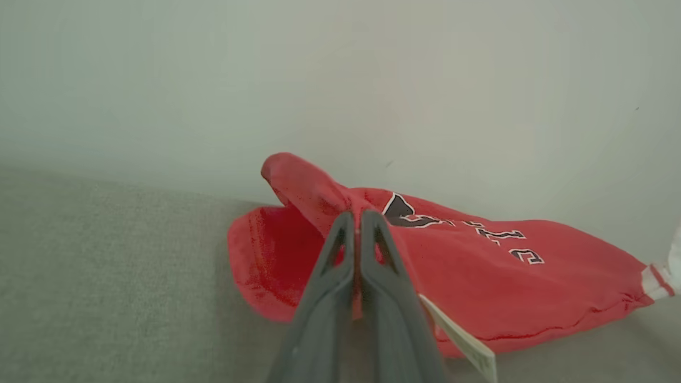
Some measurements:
1. How far away does point column 48, row 334 sit from the point where this was shot? [centimeters] A rough figure will do. Just the number.
14
2. How far away does point column 249, row 123 sit from the point where this was shot? [centimeters] A rough figure will do. Just the number.
40
3. How far away does point column 205, row 129 sit from the point where this was shot? [centimeters] A rough figure will do. Just the number.
39
4. How far away does point column 2, row 20 sit from the point where this was shot? [centimeters] A rough figure will do. Just the number.
30
5. How far away does point column 459, row 31 sit from the point where this was shot? [centimeters] A rough figure will do. Just the number.
41
6. How far away does point column 142, row 69 sit from the point where this was shot? [centimeters] A rough figure will do. Just the number.
35
7. Is the gap between the camera and point column 499, row 17 smaller than 30 cm?
nope
8. What's the as-the-crow-flies distance from point column 205, row 129 to point column 249, row 123? [centimeters] A rough figure will do. Just the number.
5
